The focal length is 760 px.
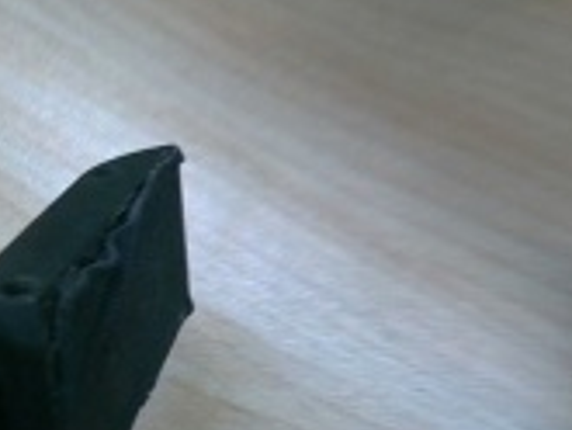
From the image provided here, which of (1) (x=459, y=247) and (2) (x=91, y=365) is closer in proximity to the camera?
(2) (x=91, y=365)

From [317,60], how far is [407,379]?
0.197ft

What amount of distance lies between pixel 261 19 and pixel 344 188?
0.040 meters

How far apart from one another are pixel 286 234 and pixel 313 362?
0.021 m

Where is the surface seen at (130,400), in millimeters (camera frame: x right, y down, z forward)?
(-15, 18, 80)

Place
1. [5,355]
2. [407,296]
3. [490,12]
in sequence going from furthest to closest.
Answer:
[490,12]
[407,296]
[5,355]

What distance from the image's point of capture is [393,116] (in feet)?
0.432

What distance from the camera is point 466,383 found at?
111 millimetres

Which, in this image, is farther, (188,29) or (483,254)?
(188,29)

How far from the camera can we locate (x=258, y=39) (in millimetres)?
141

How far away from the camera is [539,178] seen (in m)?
0.124

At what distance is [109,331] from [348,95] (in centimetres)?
7.4

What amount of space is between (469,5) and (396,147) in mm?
36

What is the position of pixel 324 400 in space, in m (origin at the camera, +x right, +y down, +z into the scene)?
(0.006, 0.027, 0.112)

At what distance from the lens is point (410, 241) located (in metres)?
0.121

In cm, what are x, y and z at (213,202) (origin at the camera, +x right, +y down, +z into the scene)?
(-1.1, -0.2, 12.7)

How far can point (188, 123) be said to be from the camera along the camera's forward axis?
5.29 inches

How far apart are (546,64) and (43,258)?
0.327 feet

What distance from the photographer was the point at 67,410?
67mm

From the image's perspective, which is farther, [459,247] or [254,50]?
[254,50]

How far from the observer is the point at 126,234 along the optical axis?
3.03 inches

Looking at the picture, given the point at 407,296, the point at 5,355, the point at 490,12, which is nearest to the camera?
the point at 5,355

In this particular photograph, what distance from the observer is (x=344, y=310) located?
117 mm
